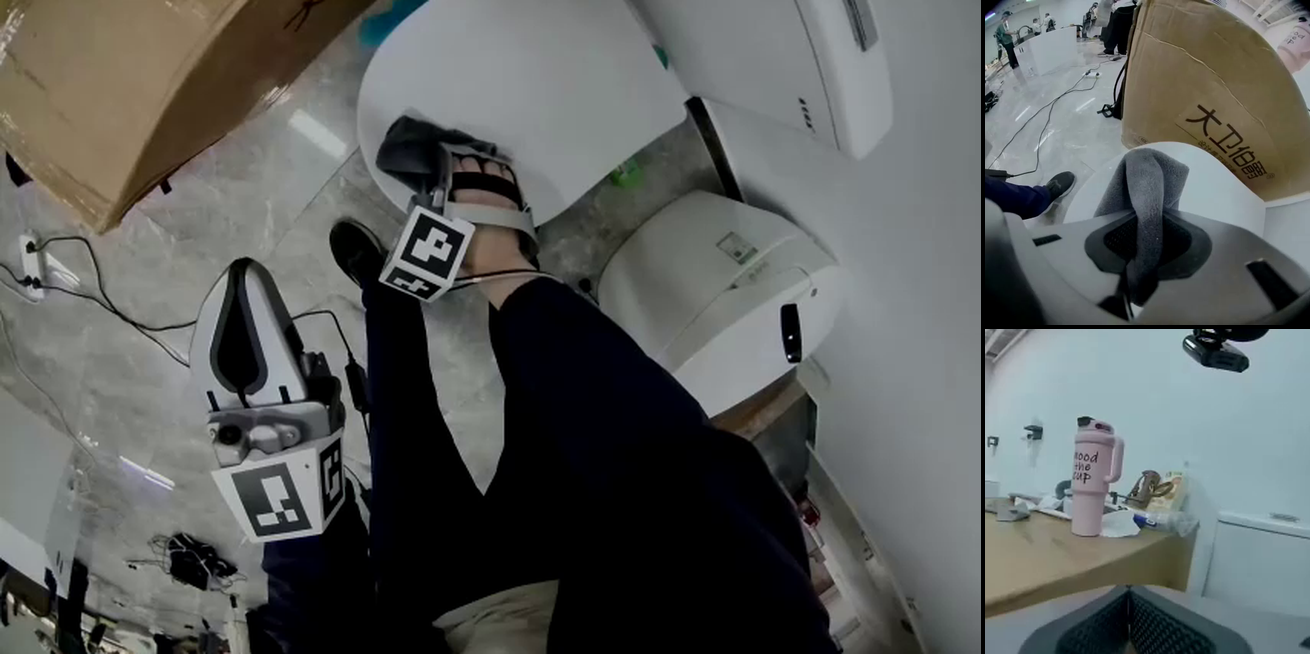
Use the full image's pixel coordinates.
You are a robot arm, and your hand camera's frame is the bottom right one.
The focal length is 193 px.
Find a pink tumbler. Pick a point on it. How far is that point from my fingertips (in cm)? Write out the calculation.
Where the fingertips would meet: pixel (1141, 582), depth ≈ 11.0 cm
Pink tumbler: pixel (1090, 475), depth ≈ 41.2 cm
Forward = object depth - fingertip depth = 41.2 - 11.0 = 30.2 cm
Right of the fingertips ≈ -8.9 cm
Down from the fingertips ≈ -9.1 cm
Total distance = √(forward² + right² + down²) = √(30.2² + (-8.9)² + (-9.1)²) = 32.8 cm
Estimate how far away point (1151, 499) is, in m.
0.668
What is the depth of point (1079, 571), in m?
0.251
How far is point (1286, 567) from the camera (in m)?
0.397
